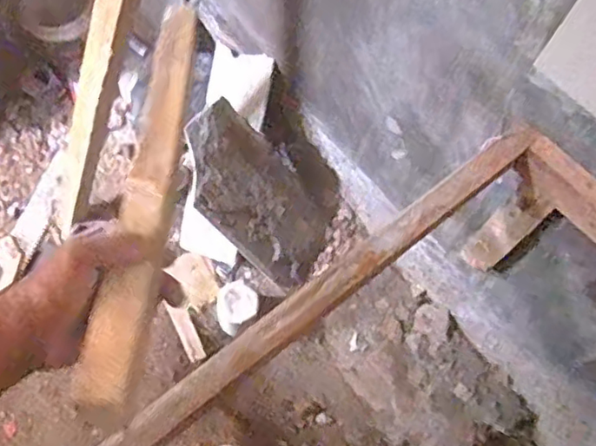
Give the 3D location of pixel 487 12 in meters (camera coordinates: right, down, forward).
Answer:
(0.238, -0.266, 0.786)

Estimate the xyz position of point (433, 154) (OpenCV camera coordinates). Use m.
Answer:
(0.229, -0.116, 1.053)

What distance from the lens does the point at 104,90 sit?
3.650 ft

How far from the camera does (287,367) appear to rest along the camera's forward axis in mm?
1500

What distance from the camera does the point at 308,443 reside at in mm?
1484

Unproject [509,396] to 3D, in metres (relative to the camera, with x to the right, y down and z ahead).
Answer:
(0.452, 0.374, 1.356)

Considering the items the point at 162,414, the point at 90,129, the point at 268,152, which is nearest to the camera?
the point at 162,414

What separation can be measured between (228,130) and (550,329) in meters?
0.709

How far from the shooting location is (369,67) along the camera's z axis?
3.552 ft

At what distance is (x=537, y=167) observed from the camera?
0.827 m

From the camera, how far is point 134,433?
0.629 metres

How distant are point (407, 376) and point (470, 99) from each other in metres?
0.709

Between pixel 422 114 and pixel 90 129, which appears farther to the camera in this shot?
pixel 90 129

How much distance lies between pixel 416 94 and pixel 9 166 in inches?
40.39

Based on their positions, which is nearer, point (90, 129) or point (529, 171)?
point (529, 171)

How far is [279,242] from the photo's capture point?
136.7cm

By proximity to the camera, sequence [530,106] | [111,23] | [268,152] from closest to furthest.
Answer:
[530,106] < [111,23] < [268,152]

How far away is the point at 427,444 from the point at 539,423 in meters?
0.243

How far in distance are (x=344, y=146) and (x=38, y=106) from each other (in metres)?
0.790

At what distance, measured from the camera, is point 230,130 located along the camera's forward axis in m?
1.210

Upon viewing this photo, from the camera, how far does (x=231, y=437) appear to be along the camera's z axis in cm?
130.2

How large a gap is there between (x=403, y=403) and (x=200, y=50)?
0.944 meters
